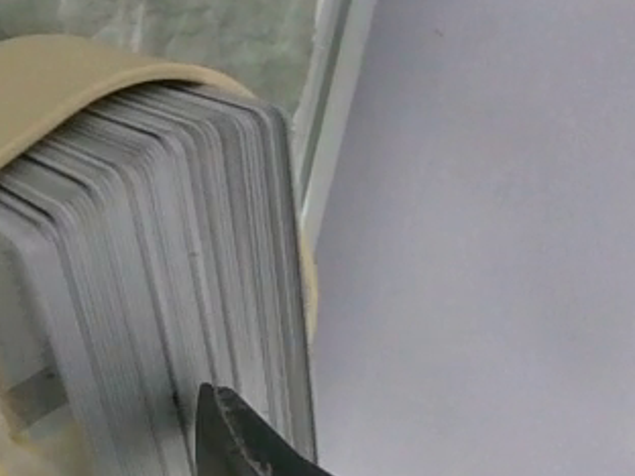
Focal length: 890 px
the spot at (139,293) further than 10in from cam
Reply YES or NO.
NO

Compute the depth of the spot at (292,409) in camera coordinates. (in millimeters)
The camera is 169mm from the spot at (292,409).

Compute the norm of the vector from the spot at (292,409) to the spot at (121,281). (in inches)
Around 2.2in.

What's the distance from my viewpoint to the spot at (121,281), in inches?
Around 5.0in.

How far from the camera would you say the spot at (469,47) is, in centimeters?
That's 27.2cm.

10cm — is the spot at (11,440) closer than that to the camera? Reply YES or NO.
NO

